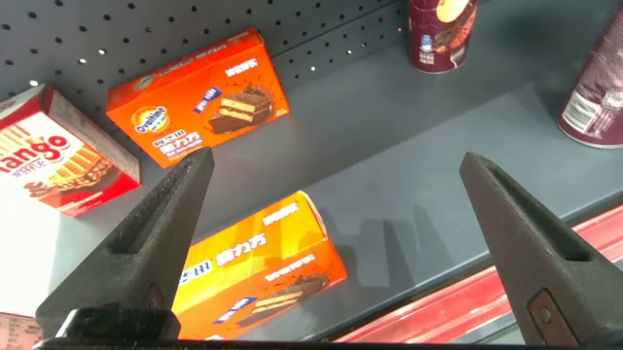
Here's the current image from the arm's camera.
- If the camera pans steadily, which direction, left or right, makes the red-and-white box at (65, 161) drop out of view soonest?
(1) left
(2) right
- 2
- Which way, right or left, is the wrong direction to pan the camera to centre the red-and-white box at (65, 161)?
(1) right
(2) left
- 1
